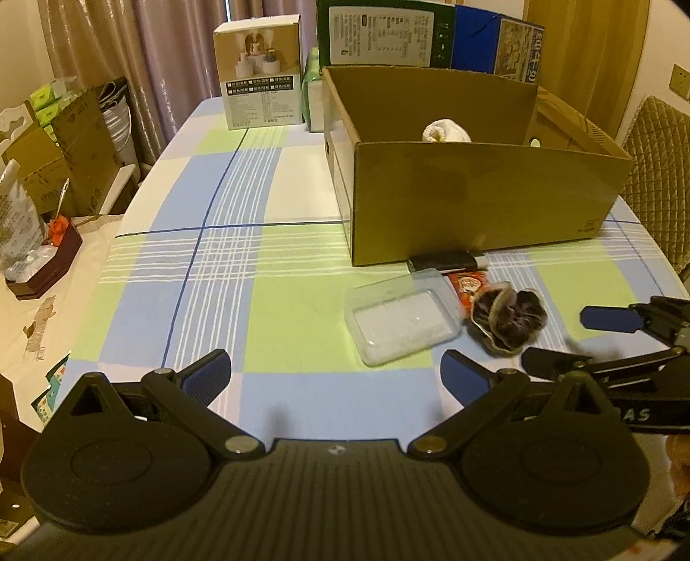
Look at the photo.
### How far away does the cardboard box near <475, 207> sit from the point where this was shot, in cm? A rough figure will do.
26 cm.

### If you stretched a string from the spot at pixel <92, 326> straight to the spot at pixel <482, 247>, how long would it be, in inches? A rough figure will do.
Around 16 in, point to point.

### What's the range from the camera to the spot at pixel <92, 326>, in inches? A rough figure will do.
The camera is 10 in from the spot at pixel <92, 326>.

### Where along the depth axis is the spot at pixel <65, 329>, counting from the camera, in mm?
About 541 mm from the camera.

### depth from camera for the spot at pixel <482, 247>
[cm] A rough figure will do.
Estimated at 31 cm.

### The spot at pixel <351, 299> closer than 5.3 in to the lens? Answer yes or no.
no

